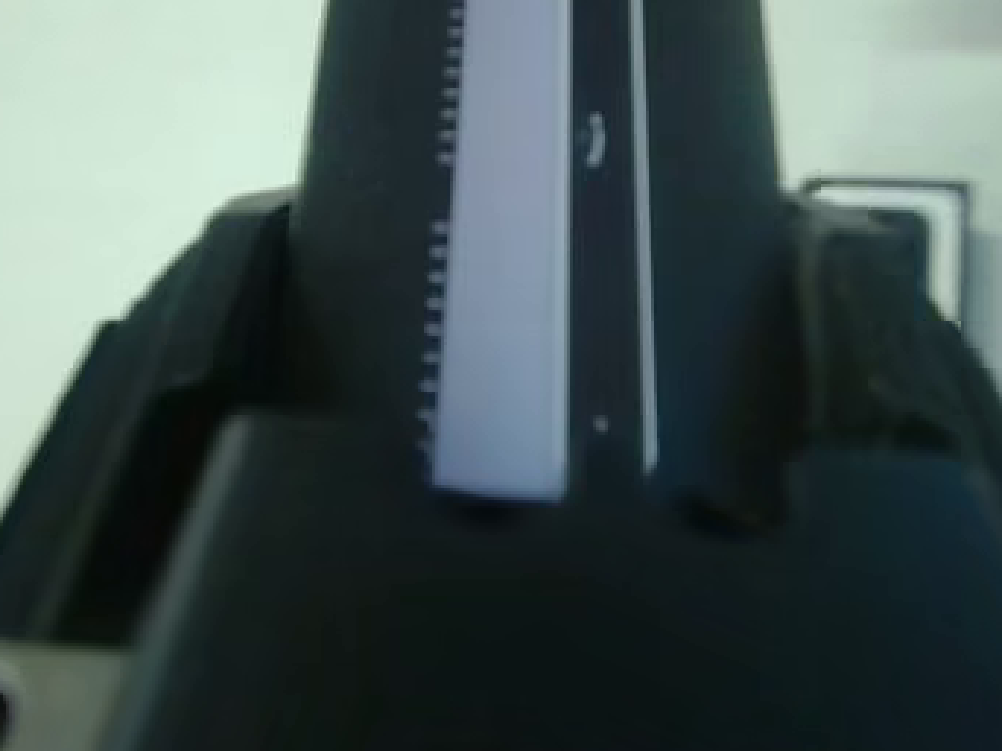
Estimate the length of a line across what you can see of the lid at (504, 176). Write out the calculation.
Real span ≈ 1.3 cm
Edges: (451, 176), (571, 177)
Apparent span = √((571 - 451)² + (177 - 176)²) = 120 px
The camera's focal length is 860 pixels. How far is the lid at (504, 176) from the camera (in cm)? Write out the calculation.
Depth = focal length · real span / apparent span = 860 · 1.3 / 120 = 9.3 cm
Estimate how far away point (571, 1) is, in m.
0.107
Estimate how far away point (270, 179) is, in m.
0.369
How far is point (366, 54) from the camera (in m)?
0.103
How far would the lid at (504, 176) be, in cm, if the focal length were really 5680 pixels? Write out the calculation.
Depth = focal length · real span / apparent span = 5680 · 1.3 / 120 = 61.5 cm
